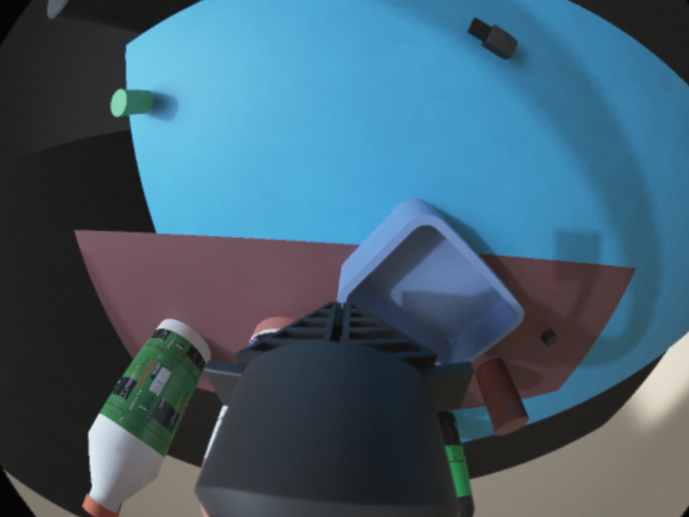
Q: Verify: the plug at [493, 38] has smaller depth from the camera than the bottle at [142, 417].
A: yes
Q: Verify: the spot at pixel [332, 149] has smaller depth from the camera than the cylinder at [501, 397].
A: yes
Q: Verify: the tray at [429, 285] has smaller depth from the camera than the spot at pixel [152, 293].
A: yes
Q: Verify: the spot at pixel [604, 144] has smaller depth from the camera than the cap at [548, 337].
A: yes
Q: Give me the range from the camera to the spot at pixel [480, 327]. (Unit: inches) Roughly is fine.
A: about 7 inches
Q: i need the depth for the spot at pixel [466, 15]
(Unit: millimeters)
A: about 94 millimeters
